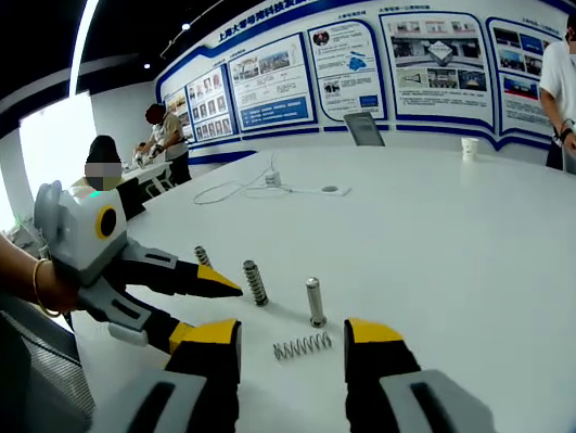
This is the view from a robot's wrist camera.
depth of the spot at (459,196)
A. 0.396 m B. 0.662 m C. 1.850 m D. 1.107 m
A. 0.396 m
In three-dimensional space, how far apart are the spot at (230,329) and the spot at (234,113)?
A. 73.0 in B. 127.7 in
B. 127.7 in
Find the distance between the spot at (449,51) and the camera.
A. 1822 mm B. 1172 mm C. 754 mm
B. 1172 mm
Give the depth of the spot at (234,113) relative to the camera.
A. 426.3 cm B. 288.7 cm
B. 288.7 cm
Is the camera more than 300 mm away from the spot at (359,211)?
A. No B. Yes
B. Yes
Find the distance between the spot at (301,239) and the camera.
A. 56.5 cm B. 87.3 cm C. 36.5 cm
C. 36.5 cm
